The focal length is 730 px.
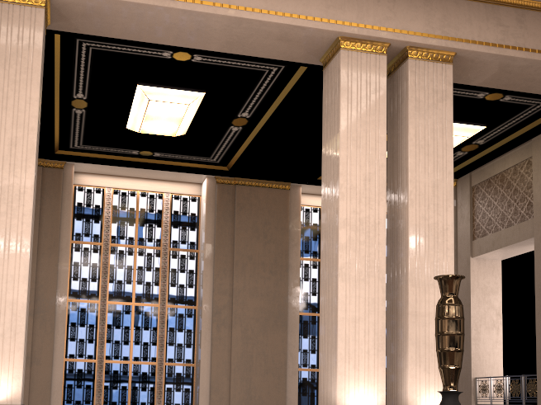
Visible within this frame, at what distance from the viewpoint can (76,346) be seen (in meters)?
15.7

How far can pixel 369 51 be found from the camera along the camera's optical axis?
10.9 meters

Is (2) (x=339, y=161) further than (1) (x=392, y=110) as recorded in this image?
No

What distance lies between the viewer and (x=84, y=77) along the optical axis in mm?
12381

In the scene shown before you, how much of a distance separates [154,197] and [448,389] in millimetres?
10075

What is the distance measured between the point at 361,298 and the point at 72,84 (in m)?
6.29

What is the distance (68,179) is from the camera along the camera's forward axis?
16.0 metres

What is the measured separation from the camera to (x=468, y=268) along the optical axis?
16.1m

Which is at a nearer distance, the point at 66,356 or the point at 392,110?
the point at 392,110

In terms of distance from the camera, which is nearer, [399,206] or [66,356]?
[399,206]

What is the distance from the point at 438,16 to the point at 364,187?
2.78 metres

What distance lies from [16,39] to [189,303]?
8.52 m

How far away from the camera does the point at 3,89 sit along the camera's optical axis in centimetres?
929

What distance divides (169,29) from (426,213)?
14.5 ft

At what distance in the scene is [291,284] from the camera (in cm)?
1688

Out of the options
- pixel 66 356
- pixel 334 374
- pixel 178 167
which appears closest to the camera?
pixel 334 374

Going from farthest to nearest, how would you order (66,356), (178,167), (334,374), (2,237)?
(178,167), (66,356), (334,374), (2,237)

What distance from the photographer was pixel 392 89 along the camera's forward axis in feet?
37.7

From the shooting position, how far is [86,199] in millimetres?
16615

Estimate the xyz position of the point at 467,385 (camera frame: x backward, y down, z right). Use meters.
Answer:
(-15.49, 3.90, 4.20)

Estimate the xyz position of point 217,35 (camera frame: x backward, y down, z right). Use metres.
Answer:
(-10.75, -2.33, -0.76)

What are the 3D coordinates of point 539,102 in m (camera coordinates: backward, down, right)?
(-13.39, -1.66, 4.61)

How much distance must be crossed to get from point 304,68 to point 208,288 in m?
6.16
